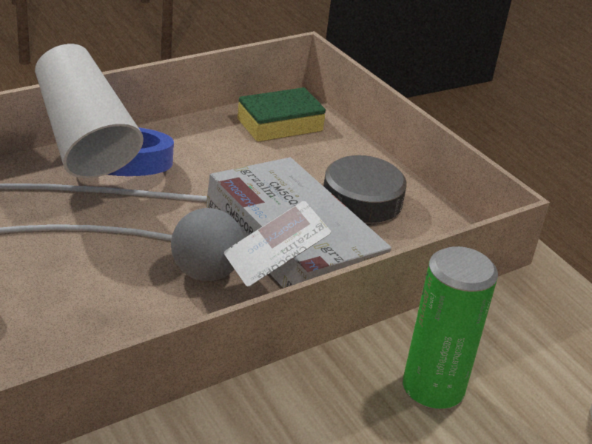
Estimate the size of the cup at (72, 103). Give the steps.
True size ≈ 12.9 cm
Opposite edges: (42, 56), (115, 170)
Apparent size = √((115 − 42)² + (170 − 56)²) = 135 px
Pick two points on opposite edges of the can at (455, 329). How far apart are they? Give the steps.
True size ≈ 5.1 cm
Opposite edges: (416, 320), (481, 335)
Apparent size = √((481 − 416)² + (335 − 320)²) = 67 px
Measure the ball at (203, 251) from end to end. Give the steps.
True size ≈ 6.5 cm
Opposite edges: (195, 278), (216, 209)
Apparent size = √((216 − 195)² + (278 − 209)²) = 72 px
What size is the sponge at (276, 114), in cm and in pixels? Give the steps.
True size ≈ 9.7 cm
Opposite edges: (240, 120), (323, 107)
Apparent size = √((323 − 240)² + (120 − 107)²) = 84 px
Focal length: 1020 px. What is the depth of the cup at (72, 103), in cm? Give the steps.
Depth = focal length × true size ÷ apparent size = 1020 × 12.9 ÷ 135 = 97.5 cm
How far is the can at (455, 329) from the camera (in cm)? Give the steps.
Depth = focal length × true size ÷ apparent size = 1020 × 5.1 ÷ 67 = 77.6 cm
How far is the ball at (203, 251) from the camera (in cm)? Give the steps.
Depth = focal length × true size ÷ apparent size = 1020 × 6.5 ÷ 72 = 92.1 cm
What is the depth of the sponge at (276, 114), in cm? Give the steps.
Depth = focal length × true size ÷ apparent size = 1020 × 9.7 ÷ 84 = 117.8 cm
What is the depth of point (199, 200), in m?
1.034
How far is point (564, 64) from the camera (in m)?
3.054
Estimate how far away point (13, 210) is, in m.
0.992
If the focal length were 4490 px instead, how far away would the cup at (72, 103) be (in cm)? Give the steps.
Depth = focal length × true size ÷ apparent size = 4490 × 12.9 ÷ 135 = 429.0 cm
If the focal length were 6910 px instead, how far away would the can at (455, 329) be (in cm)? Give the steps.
Depth = focal length × true size ÷ apparent size = 6910 × 5.1 ÷ 67 = 526.0 cm
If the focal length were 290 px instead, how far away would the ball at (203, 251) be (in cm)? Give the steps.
Depth = focal length × true size ÷ apparent size = 290 × 6.5 ÷ 72 = 26.2 cm
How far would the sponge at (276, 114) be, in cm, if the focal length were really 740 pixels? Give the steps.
Depth = focal length × true size ÷ apparent size = 740 × 9.7 ÷ 84 = 85.5 cm
